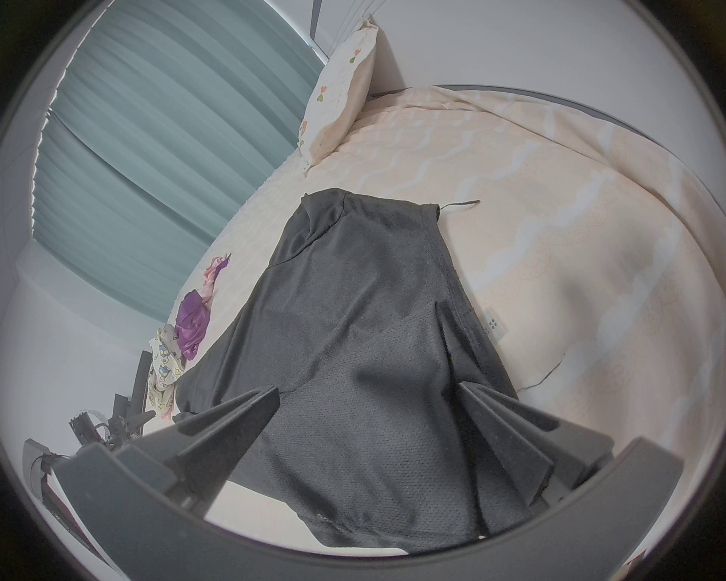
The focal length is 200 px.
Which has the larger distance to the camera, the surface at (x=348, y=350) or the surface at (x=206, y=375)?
the surface at (x=206, y=375)
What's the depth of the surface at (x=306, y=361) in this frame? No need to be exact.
16 centimeters
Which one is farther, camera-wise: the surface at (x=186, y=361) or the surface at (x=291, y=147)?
the surface at (x=291, y=147)
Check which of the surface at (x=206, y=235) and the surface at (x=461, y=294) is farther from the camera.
the surface at (x=206, y=235)
